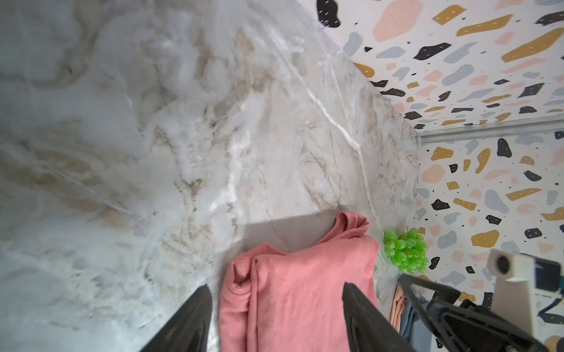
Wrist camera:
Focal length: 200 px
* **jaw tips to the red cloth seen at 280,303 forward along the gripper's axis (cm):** 4.6
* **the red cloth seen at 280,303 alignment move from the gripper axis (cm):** 0.3 right and 7.4 down
